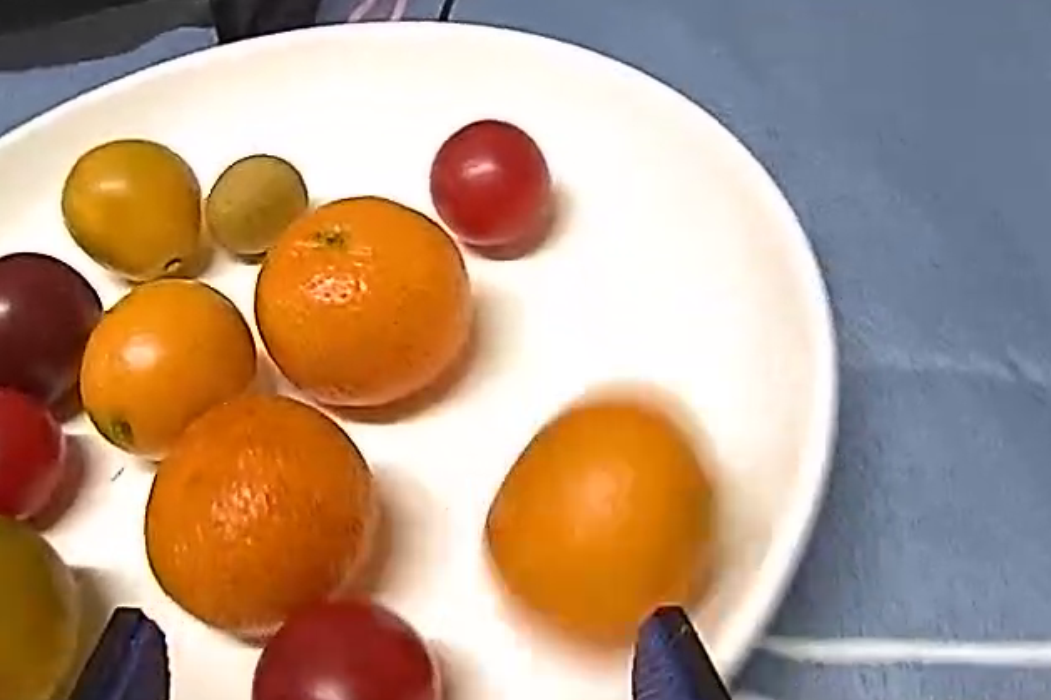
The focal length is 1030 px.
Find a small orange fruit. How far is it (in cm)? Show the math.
Pixel: (365, 291)
Edge pixels: (254, 302), (470, 302)
Size in the image = 470 - 254 = 216 px
Real size ~ 4.5 cm
Distance = focal length * real size / size in the image = 1030 * 4.5 / 216 = 21.5 cm
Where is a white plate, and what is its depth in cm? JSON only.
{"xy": [670, 276], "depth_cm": 22.3}
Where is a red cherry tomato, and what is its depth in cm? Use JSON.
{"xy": [346, 697], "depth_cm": 15.0}
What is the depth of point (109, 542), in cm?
21.7
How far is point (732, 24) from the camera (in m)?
0.32
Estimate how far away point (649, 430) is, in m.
0.16
